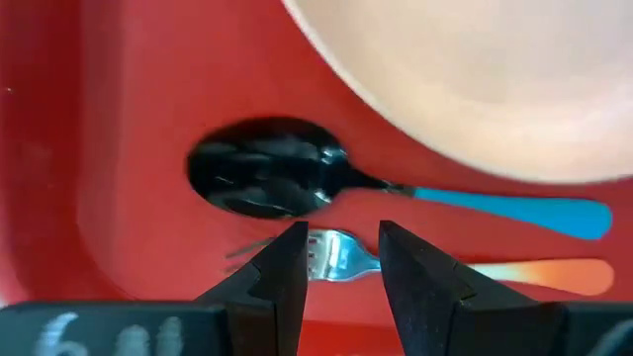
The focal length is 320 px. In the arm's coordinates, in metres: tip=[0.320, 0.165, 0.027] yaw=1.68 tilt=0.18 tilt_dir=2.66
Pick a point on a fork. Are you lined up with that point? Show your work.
Fork: at (341, 261)
Going straight down, the gripper lands at: (333, 208)
Error right in the picture ≈ 0.003 m
Error up in the picture ≈ -0.025 m
Picture right, in the arm's axes = (cos(yaw), sin(yaw)) = (cos(1.68), sin(1.68)) = (-0.109, 0.994)
Picture up, in the arm's axes = (-sin(yaw), cos(yaw)) = (-0.994, -0.109)
Move = error right * picture right + error up * picture up = 0.003 * (-0.109, 0.994) + (-0.025) * (-0.994, -0.109) = (0.025, 0.006) m
Target = tip + move = (0.320, 0.165) + (0.025, 0.006) = (0.345, 0.171) m
Length of the move = sqrt(0.025^2 + 0.006^2) = 0.026 m
Lined up (within 0.02 m)? 0.026 >= 0.02, so no
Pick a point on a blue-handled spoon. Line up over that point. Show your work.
Blue-handled spoon: at (271, 169)
Going straight down, the gripper lands at: (333, 208)
Error right in the picture ≈ -0.027 m
Error up in the picture ≈ 0.019 m
Picture right, in the arm's axes = (cos(yaw), sin(yaw)) = (cos(1.68), sin(1.68)) = (-0.109, 0.994)
Picture up, in the arm's axes = (-sin(yaw), cos(yaw)) = (-0.994, -0.109)
Move = error right * picture right + error up * picture up = -0.027 * (-0.109, 0.994) + 0.019 * (-0.994, -0.109) = (-0.016, -0.029) m
Target = tip + move = (0.320, 0.165) + (-0.016, -0.029) = (0.304, 0.136) m
Length of the move = sqrt((-0.016)^2 + (-0.029)^2) = 0.033 m
Lined up before the move (within 0.02 m)? 0.033 >= 0.02, so no
